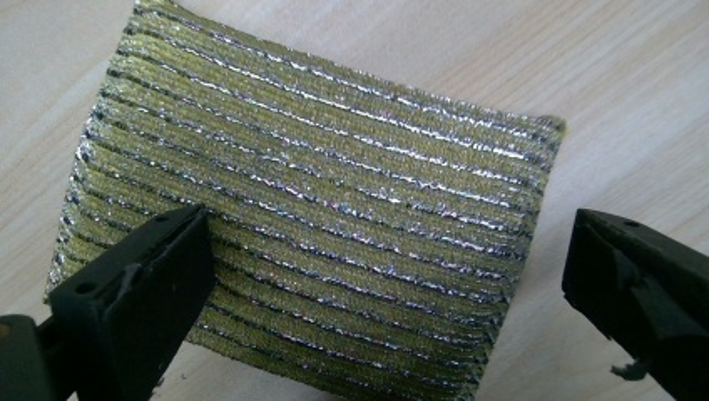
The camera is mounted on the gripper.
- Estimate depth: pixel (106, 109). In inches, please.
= 4.3
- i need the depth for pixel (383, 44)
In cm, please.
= 11.1
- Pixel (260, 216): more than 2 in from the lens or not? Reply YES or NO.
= YES
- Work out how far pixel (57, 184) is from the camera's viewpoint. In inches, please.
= 4.5
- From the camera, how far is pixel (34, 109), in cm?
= 11.5
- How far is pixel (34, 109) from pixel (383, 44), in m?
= 0.113
